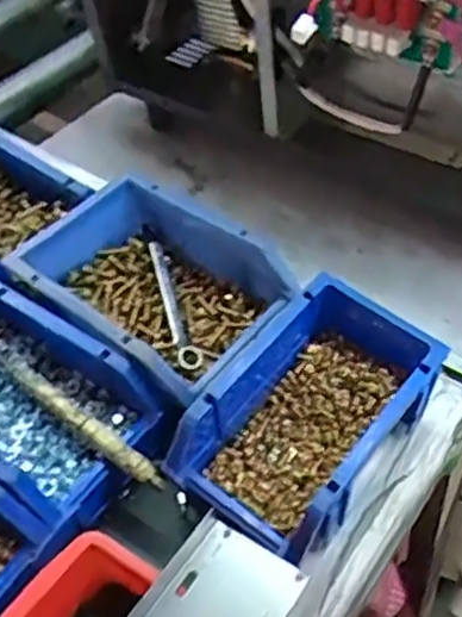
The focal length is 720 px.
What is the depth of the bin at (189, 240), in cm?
51.7
